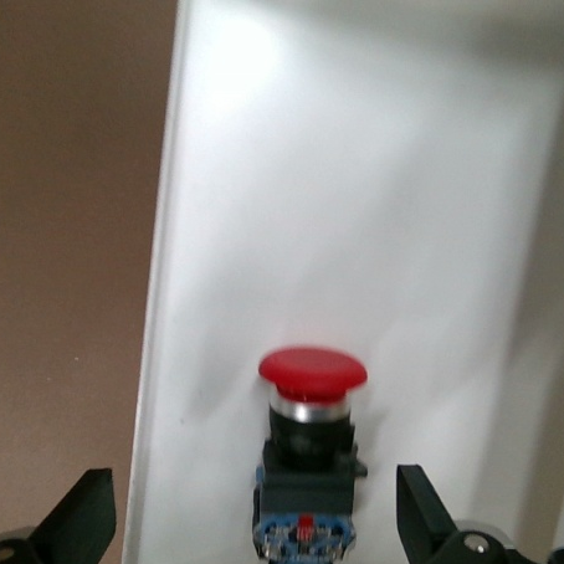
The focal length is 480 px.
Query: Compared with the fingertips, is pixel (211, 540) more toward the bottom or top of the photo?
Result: Bottom.
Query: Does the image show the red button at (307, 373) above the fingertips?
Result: Yes.
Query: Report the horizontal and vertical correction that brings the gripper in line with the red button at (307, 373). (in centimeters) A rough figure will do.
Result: 2 cm right, 3 cm up.
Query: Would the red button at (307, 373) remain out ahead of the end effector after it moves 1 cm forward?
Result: Yes.
